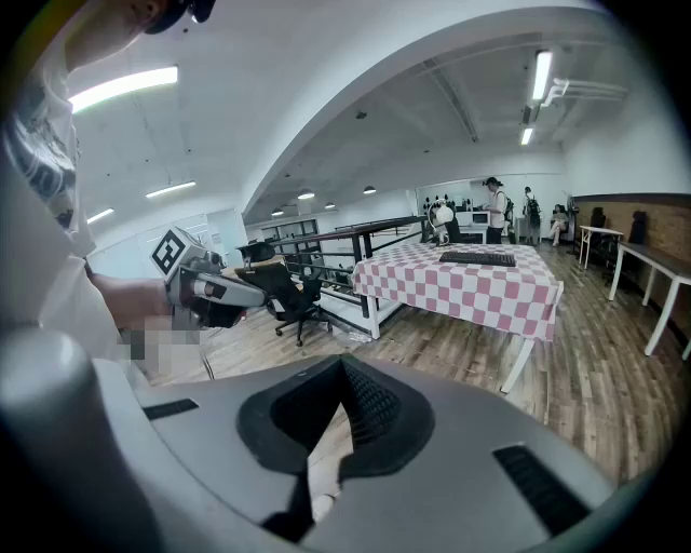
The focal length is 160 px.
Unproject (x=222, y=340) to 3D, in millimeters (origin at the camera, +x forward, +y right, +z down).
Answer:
(1925, -1686, 931)

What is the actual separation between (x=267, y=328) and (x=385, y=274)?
181.1 centimetres

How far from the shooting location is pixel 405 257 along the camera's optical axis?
123.0 cm

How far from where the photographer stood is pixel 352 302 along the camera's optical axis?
208.4 centimetres

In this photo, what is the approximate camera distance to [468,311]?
776mm

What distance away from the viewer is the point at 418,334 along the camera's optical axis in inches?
57.82

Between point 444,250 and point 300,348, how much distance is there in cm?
166.5

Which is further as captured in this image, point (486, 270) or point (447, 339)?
point (447, 339)

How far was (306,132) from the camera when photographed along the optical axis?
1.498 metres

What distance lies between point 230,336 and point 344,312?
5.549 ft

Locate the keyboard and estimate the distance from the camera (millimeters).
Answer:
(476, 258), 818 millimeters

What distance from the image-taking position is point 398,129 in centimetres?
353.4

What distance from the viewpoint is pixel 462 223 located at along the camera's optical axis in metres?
2.631

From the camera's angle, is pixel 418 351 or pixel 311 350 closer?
pixel 418 351

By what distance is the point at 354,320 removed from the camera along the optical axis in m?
1.804

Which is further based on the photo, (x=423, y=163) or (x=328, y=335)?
(x=423, y=163)

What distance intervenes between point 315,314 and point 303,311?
678 millimetres

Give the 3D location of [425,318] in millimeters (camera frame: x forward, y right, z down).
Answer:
(1680, 924, 482)
